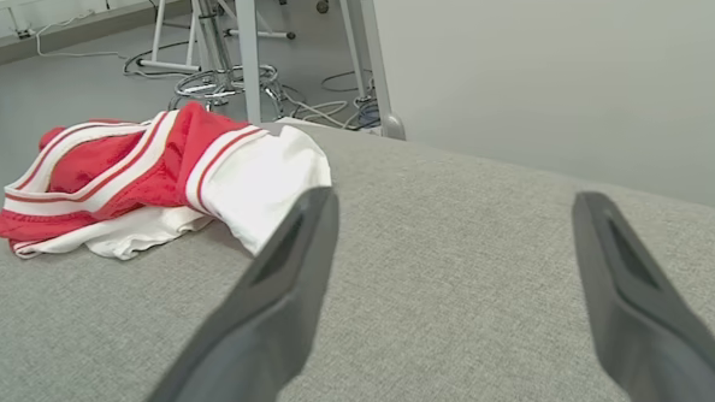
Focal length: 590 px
Operator: Say the depth of the spot at pixel x=462, y=98.
Robot: 77.6 centimetres
Operator: From this vantage point, how far off is the spot at pixel x=179, y=61?
Robot: 231.3 centimetres
Operator: The spot at pixel x=271, y=29 and the spot at pixel x=307, y=222: which one is nearer to the camera?
Robot: The spot at pixel x=307, y=222
Operator: how far is it the spot at pixel x=224, y=177 to the spot at pixel x=271, y=29
Robot: 230.6 centimetres
